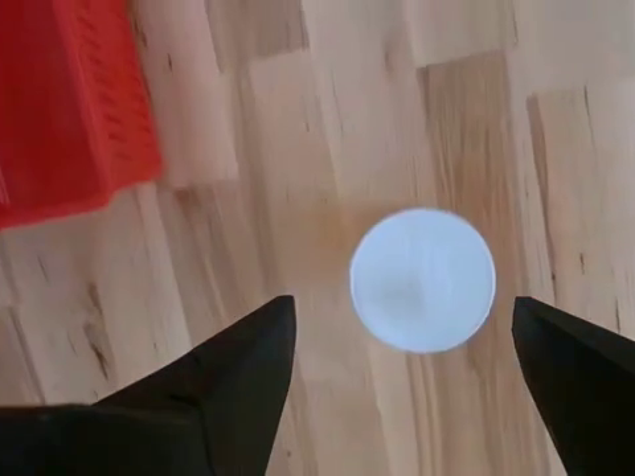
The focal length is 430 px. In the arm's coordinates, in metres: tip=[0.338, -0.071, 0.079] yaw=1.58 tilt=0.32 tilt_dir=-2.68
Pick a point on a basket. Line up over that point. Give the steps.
Basket: at (32, 120)
Spot straight below the gripper: (414, 294)
Offset right in the image ≈ -0.186 m
Offset up in the image ≈ 0.069 m
Image right, in the arm's axes = (cos(yaw), sin(yaw)) = (cos(1.58), sin(1.58)) = (-0.009, 1.000)
Image up, in the arm's axes = (-sin(yaw), cos(yaw)) = (-1.000, -0.009)
Move = offset right · image right + offset up · image up = -0.186 · (-0.009, 1.000) + 0.069 · (-1.000, -0.009) = (-0.067, -0.187) m
Goal = tip + move = (0.338, -0.071) + (-0.067, -0.187) = (0.271, -0.258) m
Length of the move = √((-0.067)² + (-0.187)²) = 0.199 m
Lined up before moving (within 0.02 m)? 0.199 ≥ 0.02, so no
